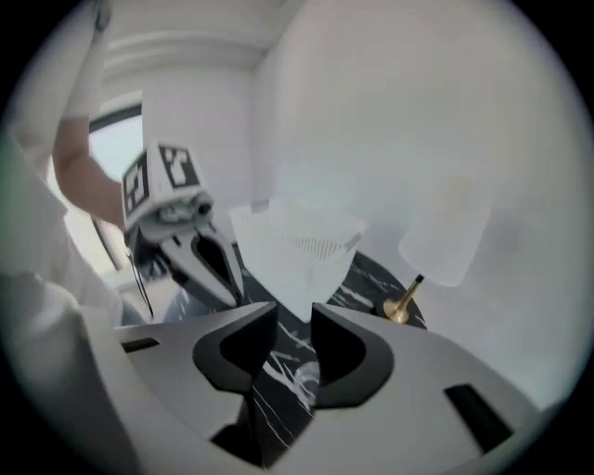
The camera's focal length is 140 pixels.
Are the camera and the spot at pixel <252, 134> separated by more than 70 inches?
Nope
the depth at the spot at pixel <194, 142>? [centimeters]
95.4
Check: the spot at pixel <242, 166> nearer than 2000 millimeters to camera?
Yep
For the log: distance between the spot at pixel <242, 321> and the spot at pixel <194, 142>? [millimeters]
1552
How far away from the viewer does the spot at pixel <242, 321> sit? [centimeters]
7.3
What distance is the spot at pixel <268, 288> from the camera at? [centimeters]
41.6
